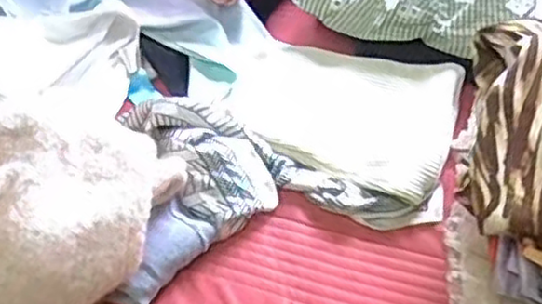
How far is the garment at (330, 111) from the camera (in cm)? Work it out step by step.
Edges: (238, 69), (452, 139)
Real size ≈ 25.6 cm
Apparent size = √((452 - 238)² + (139 - 69)²) = 225 px
Focal length ≈ 700 px
Distance = focal length · real size / apparent size = 700 · 25.6 / 225 = 79.6 cm
